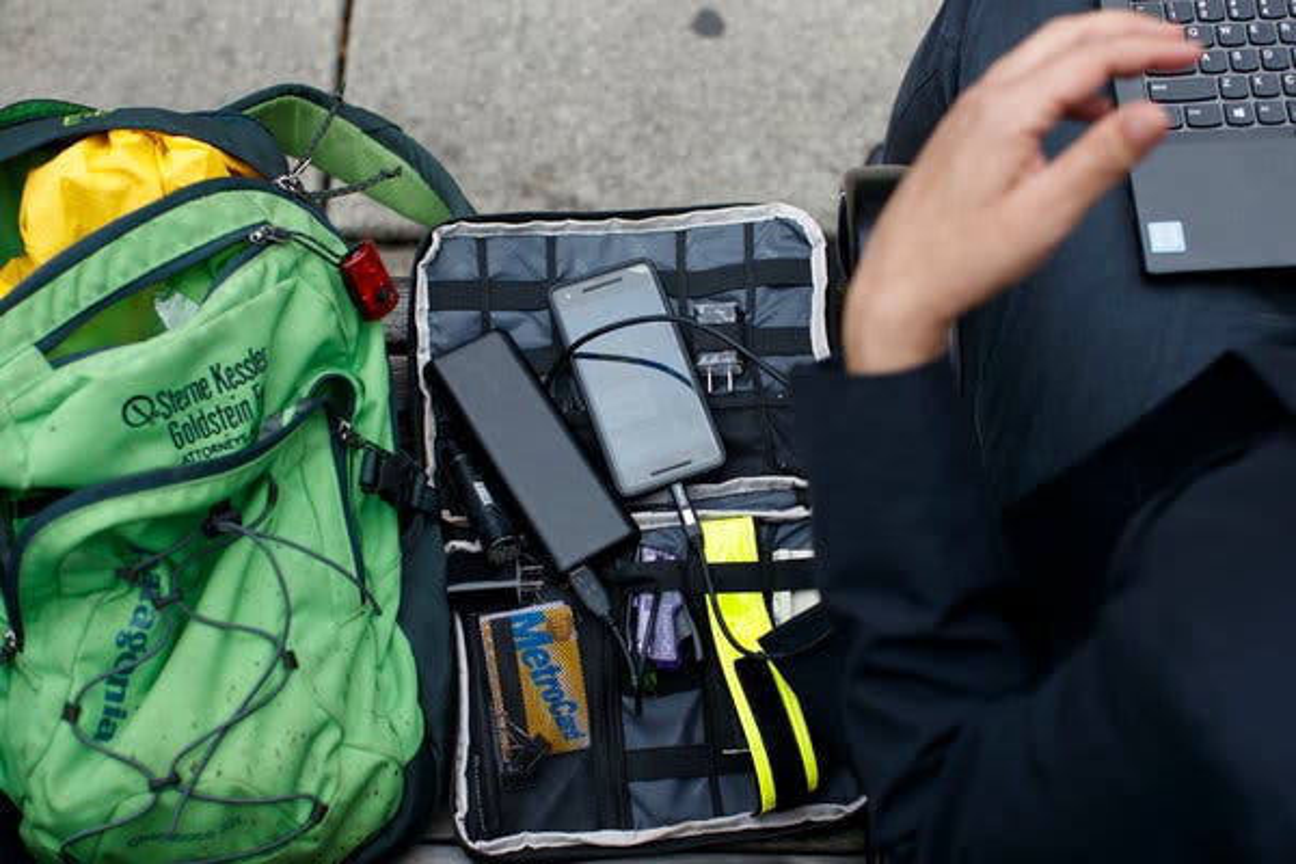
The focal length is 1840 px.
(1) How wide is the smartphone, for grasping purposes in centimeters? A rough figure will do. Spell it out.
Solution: Seven centimetres.
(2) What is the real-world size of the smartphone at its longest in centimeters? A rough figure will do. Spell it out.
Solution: Fifteen centimetres.
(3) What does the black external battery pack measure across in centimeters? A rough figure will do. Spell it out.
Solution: Five centimetres.
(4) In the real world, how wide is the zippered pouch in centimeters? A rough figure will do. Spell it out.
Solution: Twenty-three centimetres.
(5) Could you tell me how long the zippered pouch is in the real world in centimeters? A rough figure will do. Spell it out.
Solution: Forty centimetres.
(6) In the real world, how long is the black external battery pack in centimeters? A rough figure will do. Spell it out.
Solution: Sixteen centimetres.
